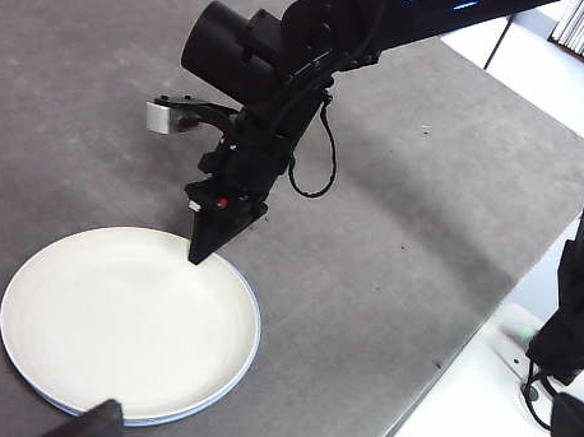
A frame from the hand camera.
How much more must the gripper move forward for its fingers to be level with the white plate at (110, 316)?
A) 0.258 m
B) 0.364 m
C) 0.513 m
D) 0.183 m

B

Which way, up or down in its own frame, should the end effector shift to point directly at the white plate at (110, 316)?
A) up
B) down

B

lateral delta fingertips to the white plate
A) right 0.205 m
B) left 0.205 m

B

